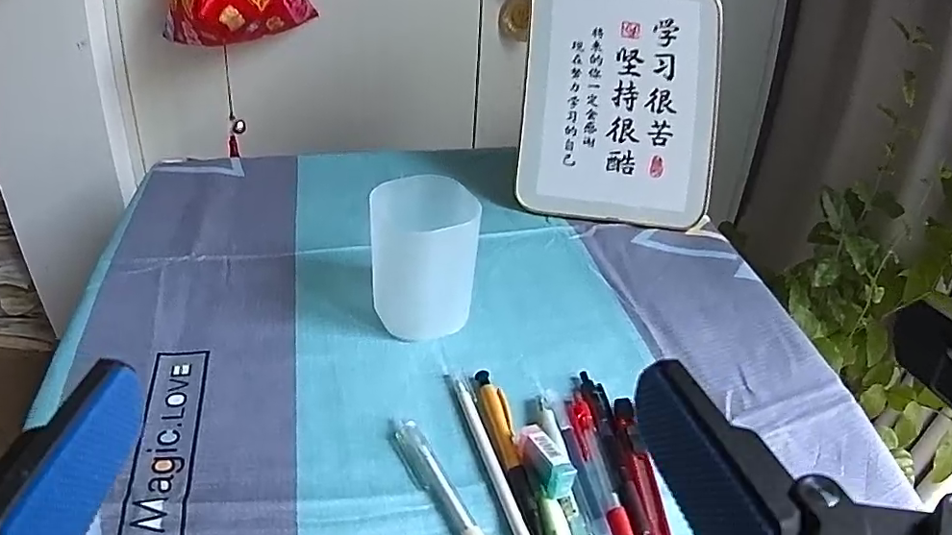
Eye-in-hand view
Setting something down next to the frosted plastic cup but not between the framed calligraphy sign and the frosted plastic cup, which side of the frosted plastic cup should it go, right or left?
left

Would a negative result for the width of the frosted plastic cup minus the width of the framed calligraphy sign indicate a calculation mistake?
no

False or true: the frosted plastic cup is not larger than the framed calligraphy sign in real life?
true

To stack the framed calligraphy sign on top of the frosted plastic cup, which way across the picture must the framed calligraphy sign be moved, left or right?
left

Turn the image upside down: which of the framed calligraphy sign or the frosted plastic cup would now appear lower?
the framed calligraphy sign

